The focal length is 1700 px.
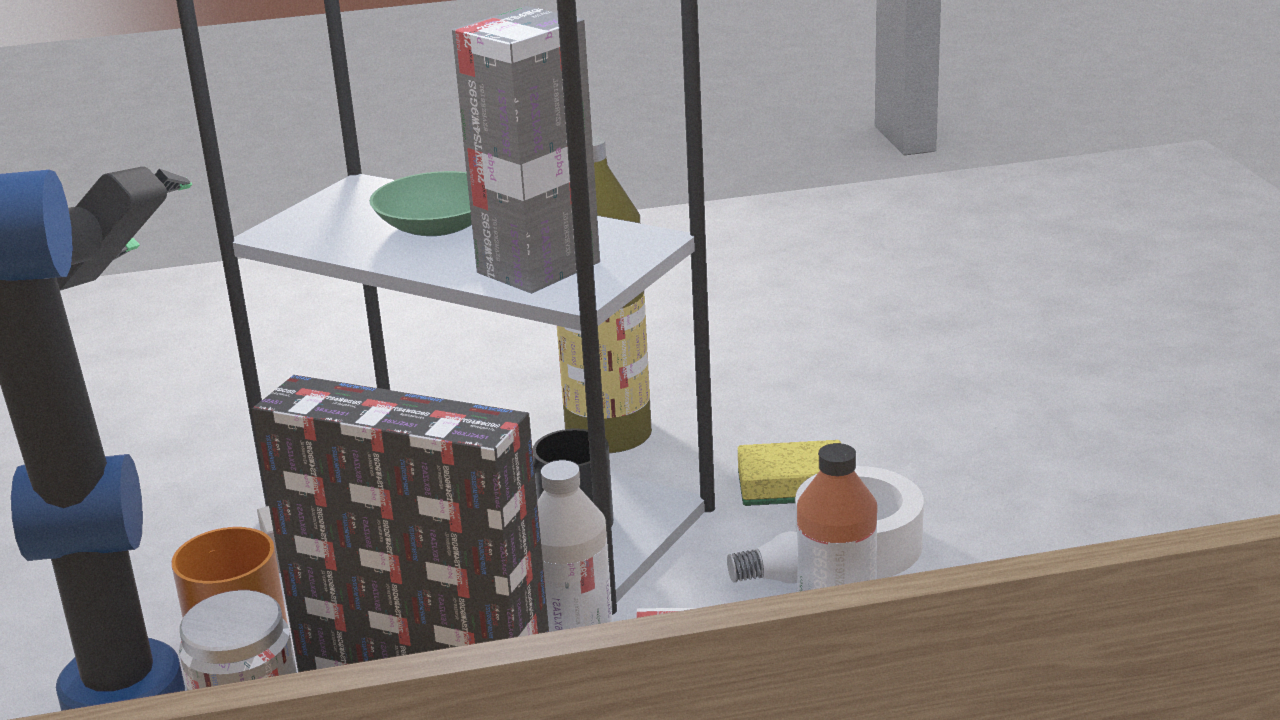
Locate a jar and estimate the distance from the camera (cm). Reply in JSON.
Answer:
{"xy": [234, 640], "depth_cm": 121.1}

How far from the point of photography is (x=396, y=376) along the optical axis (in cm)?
185.7

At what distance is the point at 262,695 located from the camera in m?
0.815

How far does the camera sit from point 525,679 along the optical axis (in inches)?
32.82

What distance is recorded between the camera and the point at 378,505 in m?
1.221

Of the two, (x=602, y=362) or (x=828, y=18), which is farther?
(x=828, y=18)

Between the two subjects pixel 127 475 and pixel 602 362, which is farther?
pixel 602 362

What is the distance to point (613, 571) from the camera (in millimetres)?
1429

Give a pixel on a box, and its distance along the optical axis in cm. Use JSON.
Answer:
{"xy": [520, 147], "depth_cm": 131.1}

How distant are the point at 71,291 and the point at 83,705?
0.905 m

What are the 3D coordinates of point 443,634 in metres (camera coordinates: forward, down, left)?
(1.254, 0.202, 0.145)

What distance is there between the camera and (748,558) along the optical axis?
1.452 m

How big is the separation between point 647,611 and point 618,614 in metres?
0.068

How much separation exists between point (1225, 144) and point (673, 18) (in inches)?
74.84

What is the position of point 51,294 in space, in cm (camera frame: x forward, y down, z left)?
(116.5, -4.5, 40.3)

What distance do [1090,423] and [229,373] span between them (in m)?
0.923

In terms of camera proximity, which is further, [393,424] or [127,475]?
[127,475]

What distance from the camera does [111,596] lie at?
1.296 metres

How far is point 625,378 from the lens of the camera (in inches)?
65.14
